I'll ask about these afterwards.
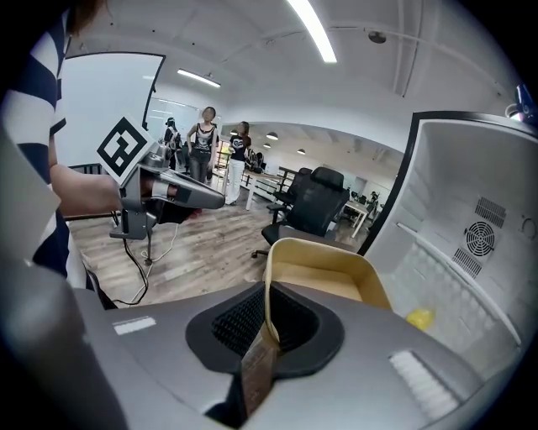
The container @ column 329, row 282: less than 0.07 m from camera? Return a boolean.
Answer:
False
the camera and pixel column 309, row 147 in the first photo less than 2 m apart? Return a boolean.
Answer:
False
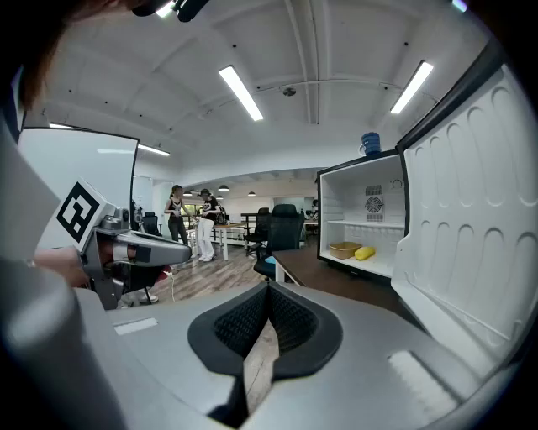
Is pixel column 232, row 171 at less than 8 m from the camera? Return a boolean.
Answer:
True
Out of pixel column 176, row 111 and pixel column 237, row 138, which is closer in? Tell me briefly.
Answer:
The closer one is pixel column 176, row 111.
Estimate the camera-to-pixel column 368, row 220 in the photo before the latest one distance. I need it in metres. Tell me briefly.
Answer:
I'd say 3.57 m.
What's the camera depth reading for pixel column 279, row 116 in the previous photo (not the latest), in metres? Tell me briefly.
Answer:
The camera is 2.69 m from pixel column 279, row 116 in the previous photo (not the latest).
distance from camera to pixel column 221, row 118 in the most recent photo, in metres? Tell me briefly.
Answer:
Looks like 2.74 m.
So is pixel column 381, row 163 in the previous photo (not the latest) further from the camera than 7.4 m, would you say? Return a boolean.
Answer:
False
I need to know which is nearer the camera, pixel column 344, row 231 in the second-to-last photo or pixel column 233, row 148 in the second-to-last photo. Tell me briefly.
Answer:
Pixel column 233, row 148 in the second-to-last photo is in front.
